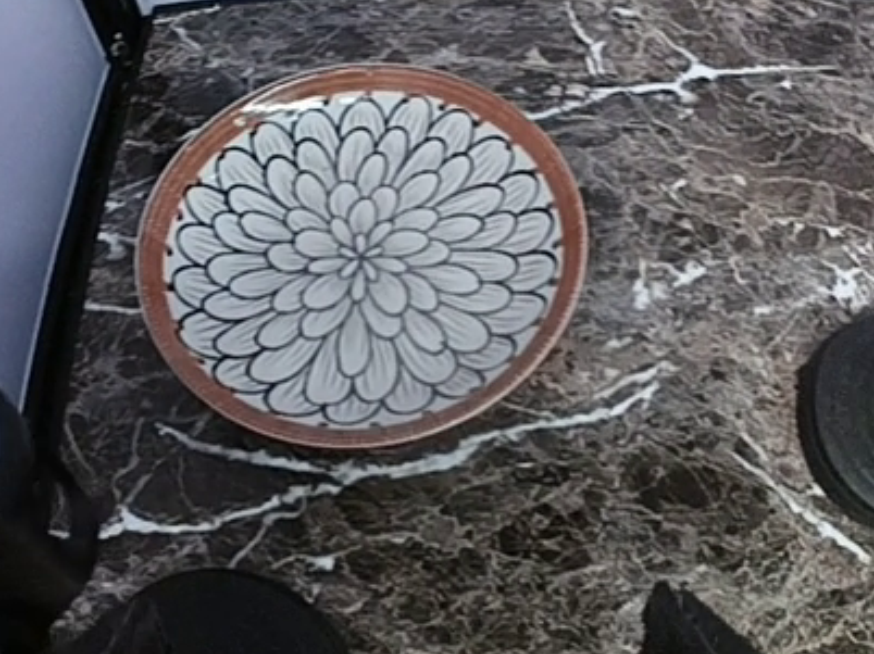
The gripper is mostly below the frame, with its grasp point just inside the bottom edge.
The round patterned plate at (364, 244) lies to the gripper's left.
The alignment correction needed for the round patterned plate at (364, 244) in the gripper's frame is 0.6 inches left and 2.3 inches down.
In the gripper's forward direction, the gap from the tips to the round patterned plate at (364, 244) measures 10.5 inches.
